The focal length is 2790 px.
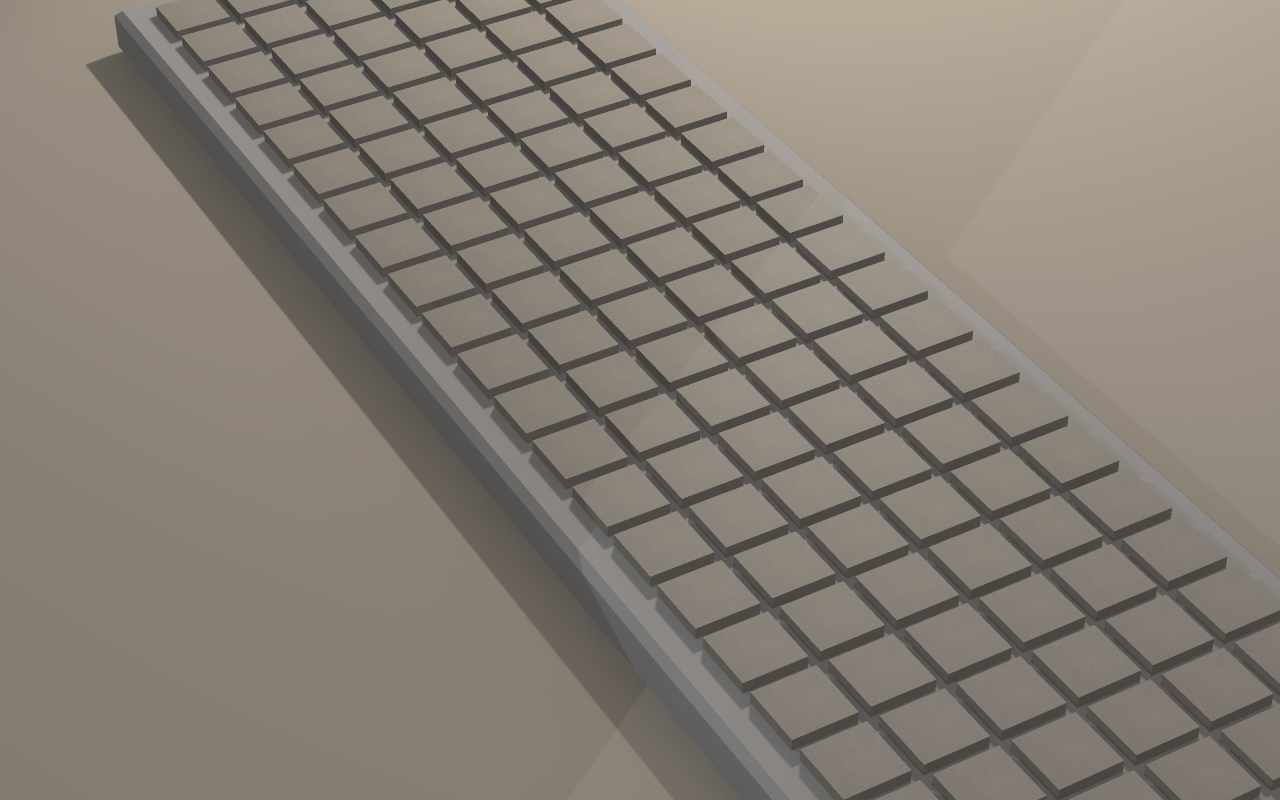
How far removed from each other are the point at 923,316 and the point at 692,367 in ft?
0.195

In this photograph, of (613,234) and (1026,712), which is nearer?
(1026,712)

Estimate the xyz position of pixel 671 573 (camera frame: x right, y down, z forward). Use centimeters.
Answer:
(0.7, 3.7, 60.1)

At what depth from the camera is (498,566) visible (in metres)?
0.627

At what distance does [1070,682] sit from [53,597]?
0.736 ft

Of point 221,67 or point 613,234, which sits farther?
point 221,67

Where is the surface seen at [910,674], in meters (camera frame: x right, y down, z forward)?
(0.056, 0.057, 0.574)

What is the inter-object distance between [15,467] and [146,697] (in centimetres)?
8.8

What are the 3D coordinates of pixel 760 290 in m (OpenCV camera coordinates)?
(0.029, -0.027, 0.681)

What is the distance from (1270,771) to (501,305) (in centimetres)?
22.5

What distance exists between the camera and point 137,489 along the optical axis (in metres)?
0.649

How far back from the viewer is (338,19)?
2.576 feet

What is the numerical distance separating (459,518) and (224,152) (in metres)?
0.156

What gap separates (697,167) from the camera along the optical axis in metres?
0.725

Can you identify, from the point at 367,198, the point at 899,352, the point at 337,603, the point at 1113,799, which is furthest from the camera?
the point at 367,198

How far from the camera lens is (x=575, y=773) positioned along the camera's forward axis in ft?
1.888

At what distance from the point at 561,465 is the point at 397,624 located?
0.052 meters

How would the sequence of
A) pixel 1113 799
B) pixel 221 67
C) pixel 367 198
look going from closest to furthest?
pixel 1113 799 < pixel 367 198 < pixel 221 67

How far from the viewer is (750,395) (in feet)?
2.125

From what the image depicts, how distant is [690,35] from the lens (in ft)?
2.658

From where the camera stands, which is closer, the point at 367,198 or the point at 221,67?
the point at 367,198

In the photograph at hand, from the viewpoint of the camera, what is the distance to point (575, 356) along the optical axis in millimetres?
660

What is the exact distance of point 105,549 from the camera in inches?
24.89
